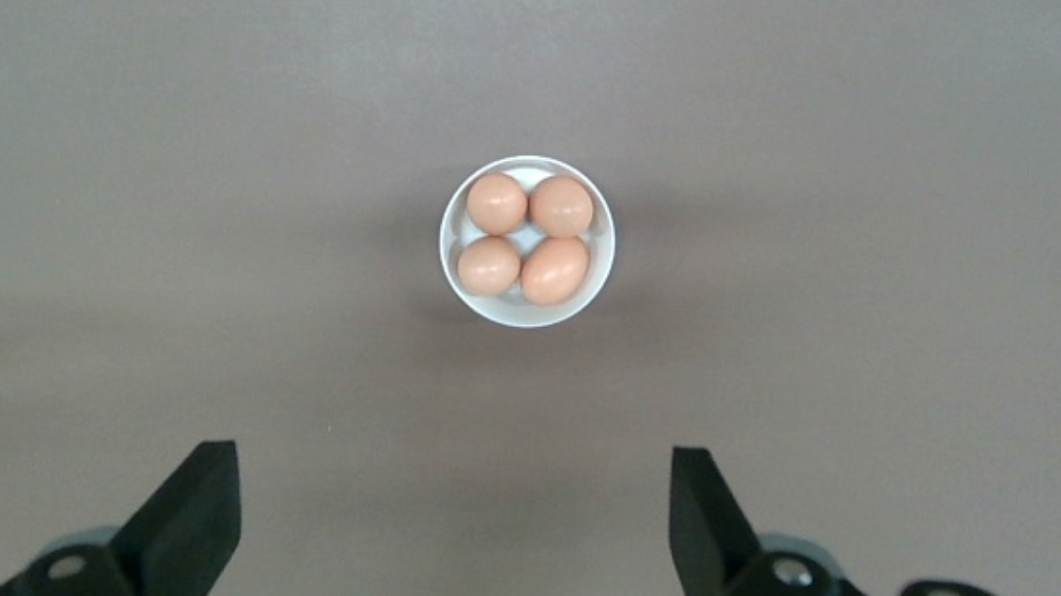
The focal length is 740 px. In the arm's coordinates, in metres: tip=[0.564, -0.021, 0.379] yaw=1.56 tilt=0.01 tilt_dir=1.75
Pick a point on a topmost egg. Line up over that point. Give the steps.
Topmost egg: pixel (498, 196)
Where the gripper would land: (482, 226)
Error right in the image ≈ 0.011 m
Error up in the image ≈ 0.021 m
Image right, in the arm's axes = (cos(yaw), sin(yaw)) = (cos(1.56), sin(1.56)) = (0.011, 1.000)
Image up, in the arm's axes = (-sin(yaw), cos(yaw)) = (-1.000, 0.011)
Move = error right * image right + error up * image up = 0.011 * (0.011, 1.000) + 0.021 * (-1.000, 0.011) = (-0.021, 0.011) m
Goal = tip + move = (0.564, -0.021) + (-0.021, 0.011) = (0.543, -0.010) m
Length of the move = sqrt((-0.021)^2 + 0.011^2) = 0.024 m
Lined up before moving (within 0.02 m)? 0.024 >= 0.02, so no
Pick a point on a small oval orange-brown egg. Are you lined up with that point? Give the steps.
Small oval orange-brown egg: pixel (553, 272)
Where the gripper would land: (482, 226)
Error right in the image ≈ 0.047 m
Error up in the image ≈ -0.032 m
Image right, in the arm's axes = (cos(yaw), sin(yaw)) = (cos(1.56), sin(1.56)) = (0.011, 1.000)
Image up, in the arm's axes = (-sin(yaw), cos(yaw)) = (-1.000, 0.011)
Move = error right * image right + error up * image up = 0.047 * (0.011, 1.000) + (-0.032) * (-1.000, 0.011) = (0.033, 0.047) m
Goal = tip + move = (0.564, -0.021) + (0.033, 0.047) = (0.597, 0.026) m
Length of the move = sqrt(0.033^2 + 0.047^2) = 0.057 m
Lined up (within 0.02 m)? 0.057 >= 0.02, so no
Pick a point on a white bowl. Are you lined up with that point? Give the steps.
White bowl: pixel (511, 310)
Where the gripper would land: (482, 226)
Error right in the image ≈ 0.019 m
Error up in the image ≈ -0.061 m
Image right, in the arm's axes = (cos(yaw), sin(yaw)) = (cos(1.56), sin(1.56)) = (0.011, 1.000)
Image up, in the arm's axes = (-sin(yaw), cos(yaw)) = (-1.000, 0.011)
Move = error right * image right + error up * image up = 0.019 * (0.011, 1.000) + (-0.061) * (-1.000, 0.011) = (0.061, 0.018) m
Goal = tip + move = (0.564, -0.021) + (0.061, 0.018) = (0.625, -0.003) m
Length of the move = sqrt(0.061^2 + 0.018^2) = 0.064 m
Lined up (within 0.02 m)? 0.064 >= 0.02, so no
